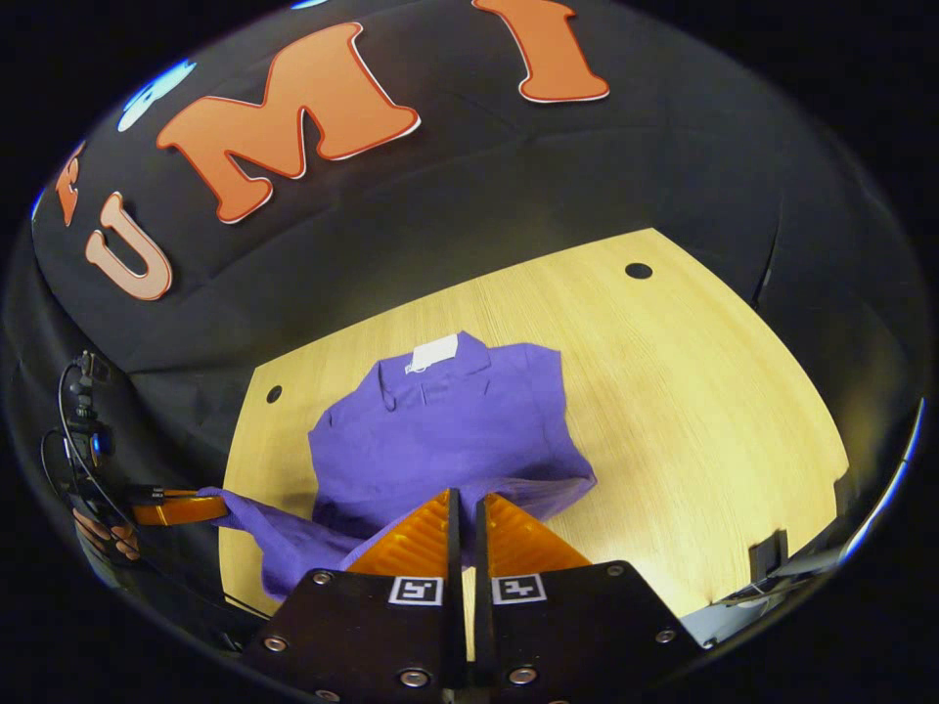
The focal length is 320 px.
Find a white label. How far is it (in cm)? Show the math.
Location: (438, 350)
Opposite edges: (408, 364), (457, 341)
Size in pixels = √((457 - 408)² + (364 - 341)²) = 54 px
Real size ≈ 9.6 cm
Depth = focal length · real size / size in pixels = 320 · 9.6 / 54 = 56.9 cm
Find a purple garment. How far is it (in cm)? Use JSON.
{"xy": [456, 423], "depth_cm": 42.5}
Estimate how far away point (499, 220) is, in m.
0.51
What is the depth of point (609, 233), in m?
0.57
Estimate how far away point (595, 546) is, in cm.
25.7
